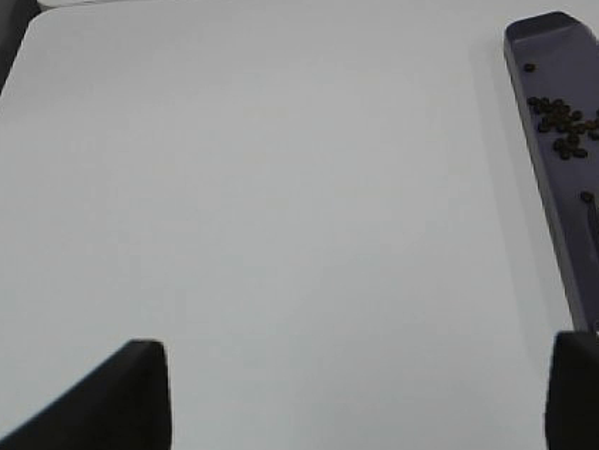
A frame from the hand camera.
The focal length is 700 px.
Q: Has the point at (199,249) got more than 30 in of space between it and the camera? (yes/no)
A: No.
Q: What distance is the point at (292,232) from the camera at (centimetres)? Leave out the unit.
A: 47.3
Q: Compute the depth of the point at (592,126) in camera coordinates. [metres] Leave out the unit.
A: 0.501
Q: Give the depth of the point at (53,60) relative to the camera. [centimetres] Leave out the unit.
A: 63.0
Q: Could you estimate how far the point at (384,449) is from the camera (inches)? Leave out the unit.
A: 14.5
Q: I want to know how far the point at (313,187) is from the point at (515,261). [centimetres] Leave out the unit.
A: 14.9
